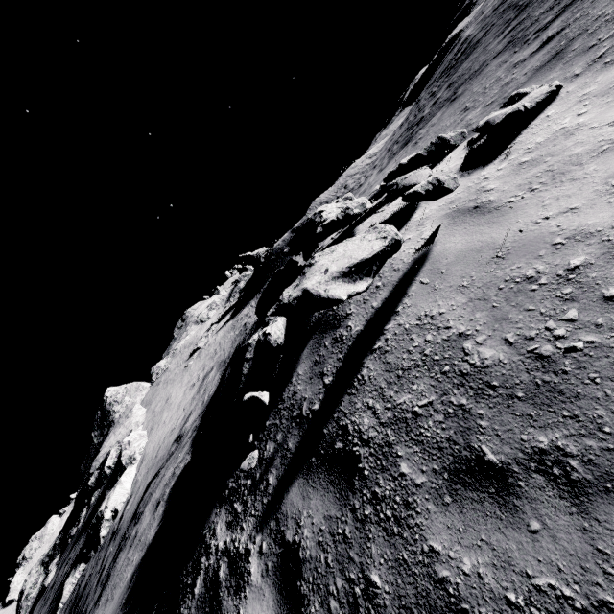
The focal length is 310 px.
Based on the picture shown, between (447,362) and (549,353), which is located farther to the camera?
(447,362)

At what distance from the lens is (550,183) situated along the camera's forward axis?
2879mm

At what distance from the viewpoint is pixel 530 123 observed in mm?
4145

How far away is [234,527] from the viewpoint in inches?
148

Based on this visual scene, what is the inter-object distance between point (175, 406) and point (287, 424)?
27.3 metres

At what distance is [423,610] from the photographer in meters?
1.81

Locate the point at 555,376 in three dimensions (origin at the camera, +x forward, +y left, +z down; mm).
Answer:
(1882, -1526, 426)

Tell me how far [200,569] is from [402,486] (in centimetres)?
301

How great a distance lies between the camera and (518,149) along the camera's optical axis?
3.85 metres

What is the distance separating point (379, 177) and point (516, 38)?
248 inches

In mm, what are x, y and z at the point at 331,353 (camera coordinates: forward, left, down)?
(4219, -336, 639)

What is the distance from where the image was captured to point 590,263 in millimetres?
2061

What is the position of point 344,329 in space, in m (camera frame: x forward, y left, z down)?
(4.29, -0.53, 0.31)

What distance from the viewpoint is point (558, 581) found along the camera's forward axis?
144 centimetres

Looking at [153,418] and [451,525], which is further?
[153,418]

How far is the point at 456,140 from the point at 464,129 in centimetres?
49

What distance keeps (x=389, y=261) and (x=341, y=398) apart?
6.74 ft

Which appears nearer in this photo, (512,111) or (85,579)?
(512,111)

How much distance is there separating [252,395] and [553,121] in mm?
4763

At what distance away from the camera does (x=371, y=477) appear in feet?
8.52

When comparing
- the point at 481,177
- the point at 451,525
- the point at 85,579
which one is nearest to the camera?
the point at 451,525

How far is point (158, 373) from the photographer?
4853 centimetres

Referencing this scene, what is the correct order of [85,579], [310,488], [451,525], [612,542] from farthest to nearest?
[85,579] → [310,488] → [451,525] → [612,542]
